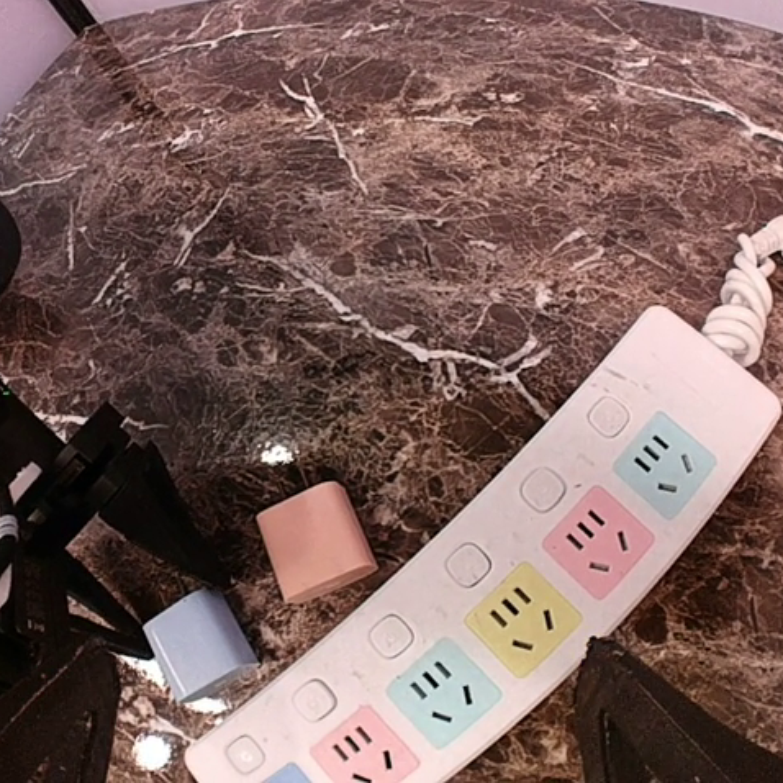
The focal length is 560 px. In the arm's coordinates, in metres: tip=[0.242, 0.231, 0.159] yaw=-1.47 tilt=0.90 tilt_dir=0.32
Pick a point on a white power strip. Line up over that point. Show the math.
White power strip: at (487, 618)
Where the gripper would land: (435, 650)
Error right in the image ~ 0.020 m
Error up in the image ~ 0.012 m
Image right, in the arm's axes = (cos(yaw), sin(yaw)) = (cos(-1.47), sin(-1.47)) = (0.101, -0.995)
Image up, in the arm's axes = (-sin(yaw), cos(yaw)) = (0.995, 0.101)
Move = error right * image right + error up * image up = 0.020 * (0.101, -0.995) + 0.012 * (0.995, 0.101) = (0.014, -0.019) m
Goal = tip + move = (0.242, 0.231) + (0.014, -0.019) = (0.256, 0.212) m
Length of the move = sqrt(0.014**2 + (-0.019)**2) = 0.024 m
Already lined up (within 0.02 m)? 0.024 >= 0.02, so no
